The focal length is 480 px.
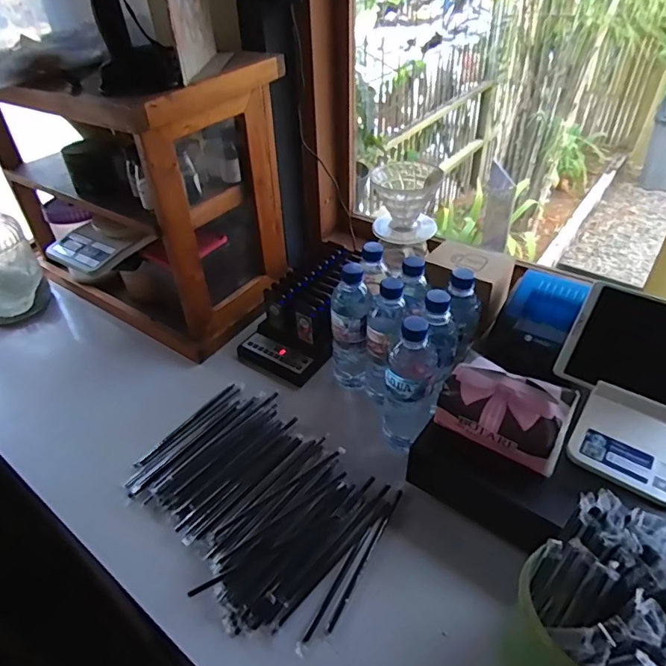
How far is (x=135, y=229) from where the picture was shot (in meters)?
0.85

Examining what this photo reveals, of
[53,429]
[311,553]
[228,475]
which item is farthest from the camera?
[53,429]

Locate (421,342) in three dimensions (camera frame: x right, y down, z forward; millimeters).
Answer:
(107, 11, 598)

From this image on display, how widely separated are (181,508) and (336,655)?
0.26m

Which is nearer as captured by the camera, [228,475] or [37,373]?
[228,475]

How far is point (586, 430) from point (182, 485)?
532 millimetres

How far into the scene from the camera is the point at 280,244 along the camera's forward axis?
96.3 centimetres

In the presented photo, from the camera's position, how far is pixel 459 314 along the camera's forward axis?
2.271 feet

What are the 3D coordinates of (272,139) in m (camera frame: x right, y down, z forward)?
(-0.108, -0.347, 0.832)

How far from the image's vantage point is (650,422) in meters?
0.63

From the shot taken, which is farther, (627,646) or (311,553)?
(311,553)

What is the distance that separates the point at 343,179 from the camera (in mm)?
1022

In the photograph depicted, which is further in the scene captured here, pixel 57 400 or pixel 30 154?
pixel 30 154

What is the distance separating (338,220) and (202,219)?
0.39 m

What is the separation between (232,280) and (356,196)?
0.35 meters

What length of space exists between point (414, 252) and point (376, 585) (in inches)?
19.15

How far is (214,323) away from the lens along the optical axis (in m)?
0.87

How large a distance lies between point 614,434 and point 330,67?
0.75m

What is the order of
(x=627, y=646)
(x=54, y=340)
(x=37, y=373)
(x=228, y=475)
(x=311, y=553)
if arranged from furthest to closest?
1. (x=54, y=340)
2. (x=37, y=373)
3. (x=228, y=475)
4. (x=311, y=553)
5. (x=627, y=646)

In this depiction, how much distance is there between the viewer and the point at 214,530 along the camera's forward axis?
612mm

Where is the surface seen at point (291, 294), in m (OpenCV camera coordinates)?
(-0.075, -0.070, 0.842)

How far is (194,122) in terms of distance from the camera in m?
0.67

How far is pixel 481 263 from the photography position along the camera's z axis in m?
0.74
